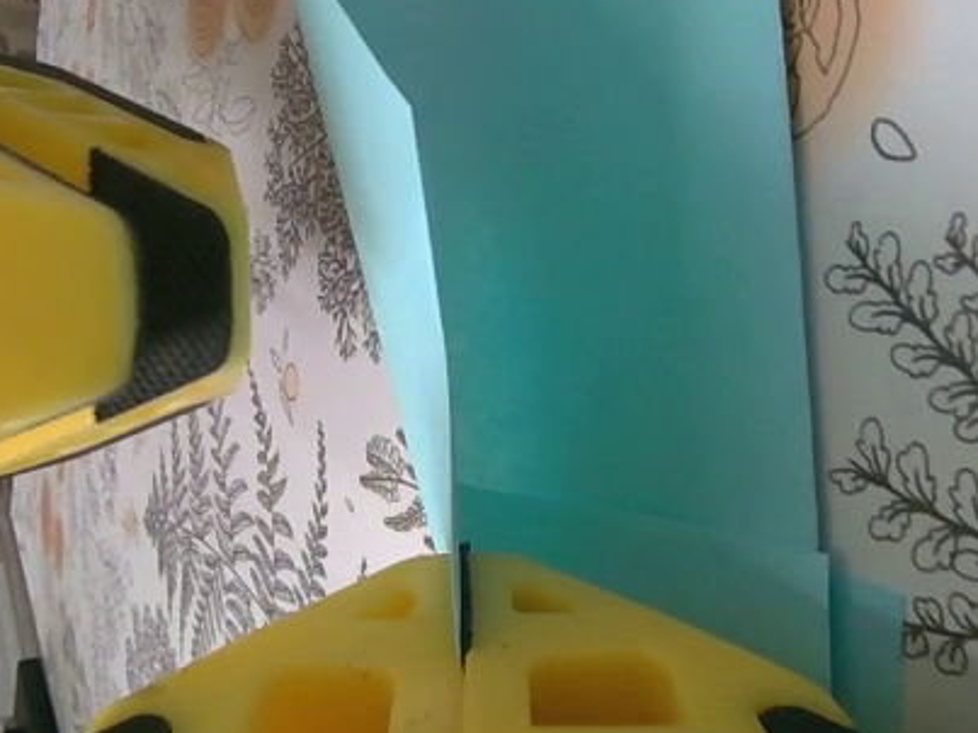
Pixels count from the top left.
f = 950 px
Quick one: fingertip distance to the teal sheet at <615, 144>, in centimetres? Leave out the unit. 5
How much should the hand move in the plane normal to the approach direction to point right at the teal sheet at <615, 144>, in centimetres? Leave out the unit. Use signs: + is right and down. [2, -4]
